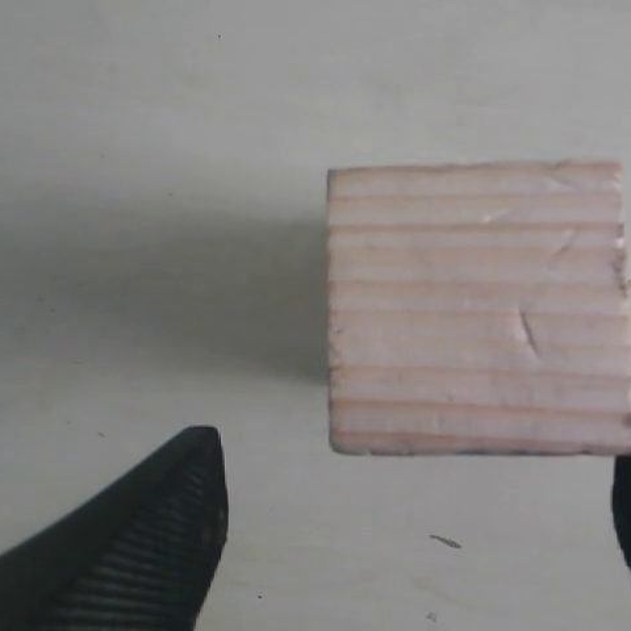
| sideways move to the small pale wood cube at [480, 316] (mm; positive means right) | 9 |
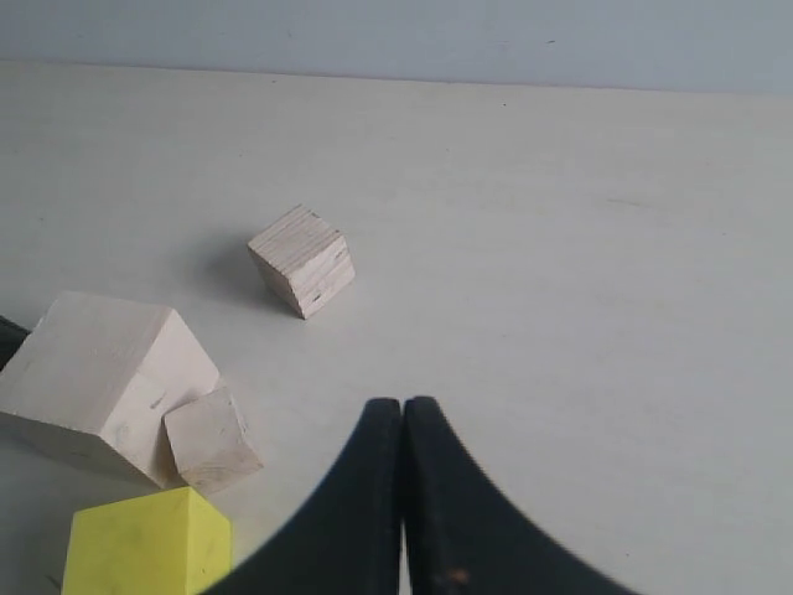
| sideways move to the large pale wood cube at [89, 384] (mm; use signs: + is right) | -162 |
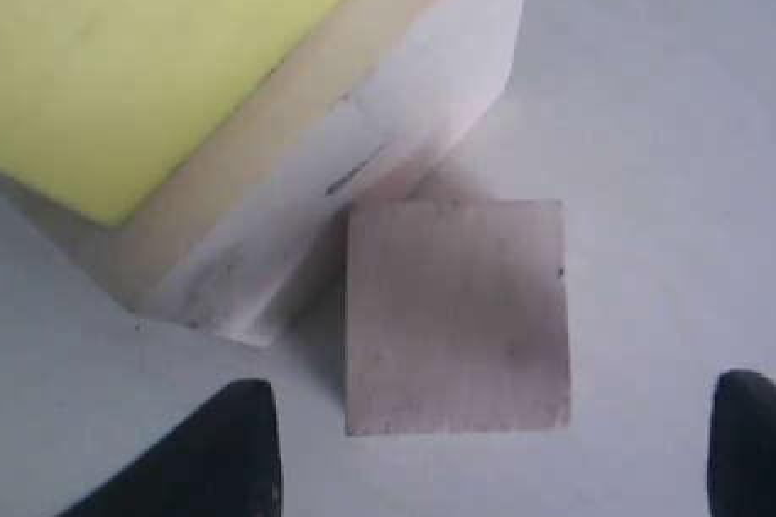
| sideways move to the small pale wood cube at [459, 335] (mm; use signs: + is right) | -6 |
